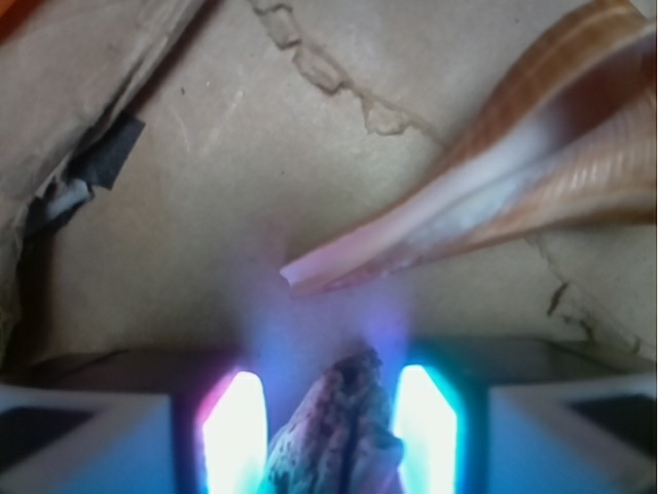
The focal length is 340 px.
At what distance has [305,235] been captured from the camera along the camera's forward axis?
58 mm

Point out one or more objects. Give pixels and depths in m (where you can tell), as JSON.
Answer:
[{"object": "tan seashell", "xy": [535, 175], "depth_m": 0.053}, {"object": "wood chip", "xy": [334, 437]}]

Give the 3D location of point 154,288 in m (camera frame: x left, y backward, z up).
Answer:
(0.028, -0.060, -0.007)

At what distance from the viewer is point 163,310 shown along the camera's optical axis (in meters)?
0.06

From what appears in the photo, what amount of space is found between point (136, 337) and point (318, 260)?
37 mm

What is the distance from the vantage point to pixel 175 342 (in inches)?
2.41

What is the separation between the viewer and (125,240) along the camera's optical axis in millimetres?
59

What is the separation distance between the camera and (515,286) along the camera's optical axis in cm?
5.7

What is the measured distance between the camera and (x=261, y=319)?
0.06 m

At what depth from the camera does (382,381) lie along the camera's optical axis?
0.198 ft

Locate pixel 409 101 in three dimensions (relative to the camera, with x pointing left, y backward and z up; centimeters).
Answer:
(-1.6, -5.5, 2.5)

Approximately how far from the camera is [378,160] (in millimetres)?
56

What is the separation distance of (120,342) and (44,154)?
1.40 inches

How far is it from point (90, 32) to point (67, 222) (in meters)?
0.03
